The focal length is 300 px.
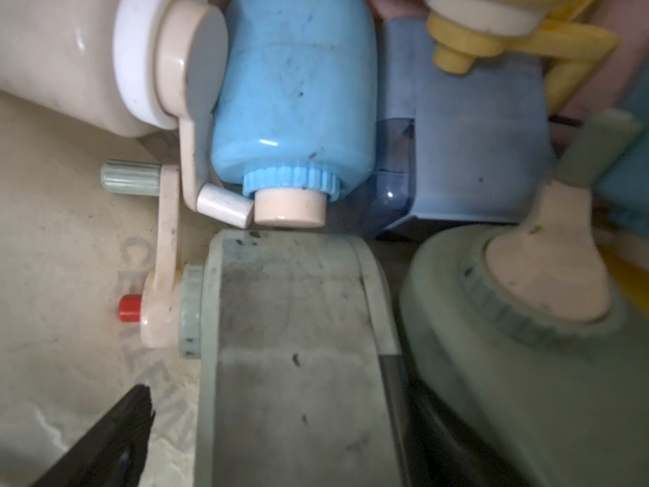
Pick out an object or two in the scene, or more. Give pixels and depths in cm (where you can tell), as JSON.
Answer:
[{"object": "sage green sharpener", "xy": [285, 351]}, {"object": "blue sharpener", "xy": [295, 93], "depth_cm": 8.7}]

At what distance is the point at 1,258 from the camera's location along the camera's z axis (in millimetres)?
79

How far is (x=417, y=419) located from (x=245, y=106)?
0.09m

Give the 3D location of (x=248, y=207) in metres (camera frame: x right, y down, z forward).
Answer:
(-0.026, -0.012, 0.099)

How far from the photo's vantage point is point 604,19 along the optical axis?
0.12 metres

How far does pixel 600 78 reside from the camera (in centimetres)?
12.3

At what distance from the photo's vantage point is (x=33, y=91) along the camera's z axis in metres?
0.07

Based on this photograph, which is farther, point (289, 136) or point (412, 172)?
point (412, 172)

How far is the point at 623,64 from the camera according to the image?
0.386 ft

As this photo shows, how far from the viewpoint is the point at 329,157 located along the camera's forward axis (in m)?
0.09

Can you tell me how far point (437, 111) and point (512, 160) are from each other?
0.097 ft

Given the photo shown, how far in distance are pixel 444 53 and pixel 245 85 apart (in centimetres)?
6.9

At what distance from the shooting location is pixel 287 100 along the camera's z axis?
0.09 metres

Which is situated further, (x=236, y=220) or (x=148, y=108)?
(x=236, y=220)

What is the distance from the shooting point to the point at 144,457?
0.08 metres

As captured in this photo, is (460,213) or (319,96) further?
(460,213)

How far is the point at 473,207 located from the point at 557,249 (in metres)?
0.03

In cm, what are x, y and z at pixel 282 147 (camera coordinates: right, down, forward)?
(-1.3, -2.6, 8.6)
